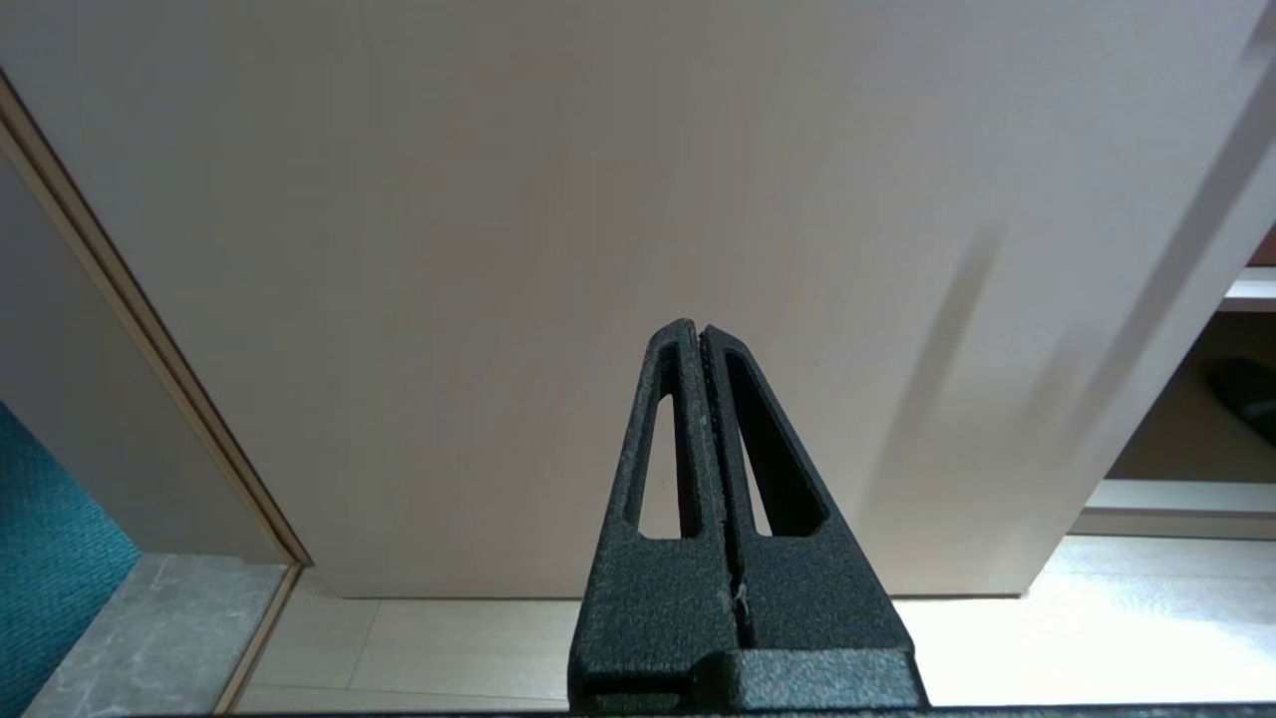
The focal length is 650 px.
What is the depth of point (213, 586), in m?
0.892
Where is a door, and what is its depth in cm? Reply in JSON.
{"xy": [557, 198], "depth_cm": 50.6}
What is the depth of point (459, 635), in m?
0.849
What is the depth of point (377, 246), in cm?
53.7
